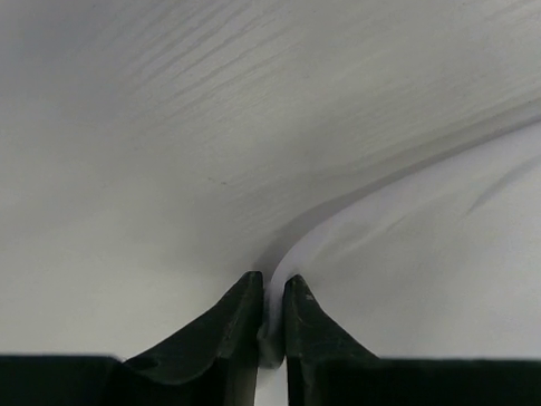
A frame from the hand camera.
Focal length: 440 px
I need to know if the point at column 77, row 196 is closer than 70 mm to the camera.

no

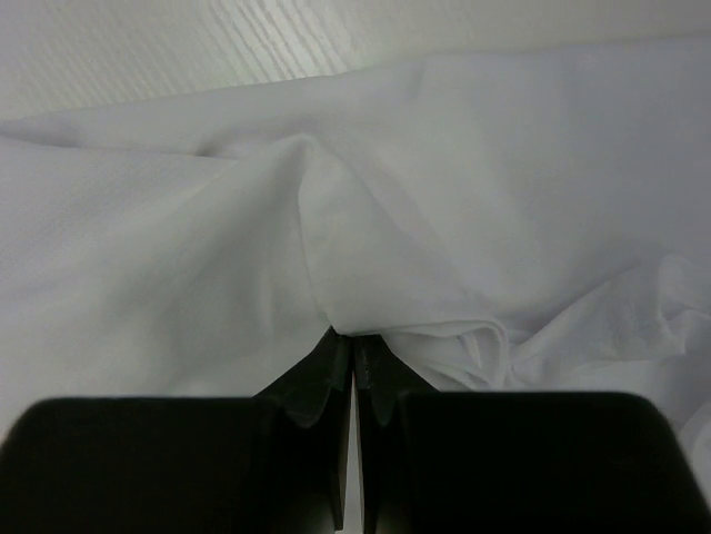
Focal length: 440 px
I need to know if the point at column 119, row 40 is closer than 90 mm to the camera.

no

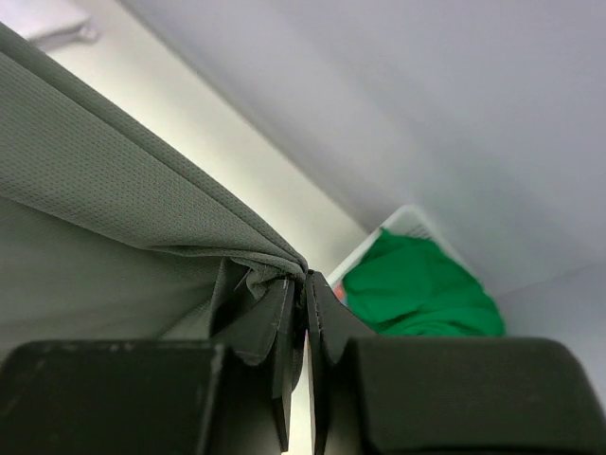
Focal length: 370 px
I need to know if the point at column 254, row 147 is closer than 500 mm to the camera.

no

